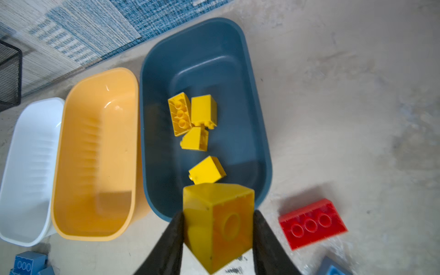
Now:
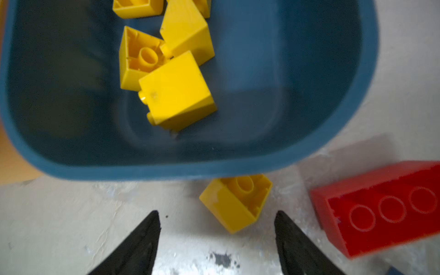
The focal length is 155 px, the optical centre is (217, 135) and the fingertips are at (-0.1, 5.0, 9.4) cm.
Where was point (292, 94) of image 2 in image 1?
[261, 165]
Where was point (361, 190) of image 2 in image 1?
[297, 216]
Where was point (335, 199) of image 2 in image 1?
[283, 222]
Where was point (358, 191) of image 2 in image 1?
[294, 217]
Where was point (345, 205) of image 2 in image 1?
[289, 225]
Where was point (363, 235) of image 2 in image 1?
[298, 239]
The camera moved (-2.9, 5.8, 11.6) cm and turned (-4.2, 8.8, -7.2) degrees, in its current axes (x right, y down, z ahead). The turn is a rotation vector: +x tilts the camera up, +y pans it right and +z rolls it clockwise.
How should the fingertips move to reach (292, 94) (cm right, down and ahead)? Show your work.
In image 1: (261, 165)
Lens distortion: small
With the camera's turn undone = (261, 165) rotated by (4.2, -8.8, 7.2) degrees = (233, 156)
Parallax in y = 156 - 94 = 62 px
Pixels from centre = 156 - 135 = 21 px
Depth = (focal length · move down - pixels from centre · move ahead) / parallax = (155 · 5.8 - 21 · 11.6) / 62 = (899 - 243.6) / 62 = 655.4 / 62 = 10.6 cm
Right of the camera = (x - centre x) · depth / focal length = (292 - 217) · 10.6 / 155 = 5.1 cm
Down from the camera = (y - centre y) · depth / focal length = (94 - 135) · 10.6 / 155 = -2.8 cm
From the fingertips = (right, down, depth) - fingertips = (5.1, -2.8, 10.6) - (-0.1, 5.0, 9.4) = (5.2, -7.8, 1.2) cm
Would the fingertips close on that exact spot? no
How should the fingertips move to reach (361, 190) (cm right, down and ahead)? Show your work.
In image 1: (297, 216)
Lens distortion: small
With the camera's turn undone = (297, 216) rotated by (4.2, -8.8, 7.2) degrees = (258, 205)
Parallax in x = 258 - 361 = -103 px
Pixels from centre = 258 - 217 = 41 px
Depth = (focal length · move right - pixels from centre · move ahead) / parallax = (155 · (-2.9) - 41 · 11.6) / (-103) = (-449.5 - 475.6) / (-103) = -925.1 / (-103) = 9.0 cm
Right of the camera ≈ 8.4 cm
Down from the camera ≈ 3.0 cm
From the fingertips = (right, down, depth) - fingertips = (8.4, 3.0, 9.0) - (-0.1, 5.0, 9.4) = (8.5, -2.0, -0.4) cm
Would the fingertips close on that exact spot? no
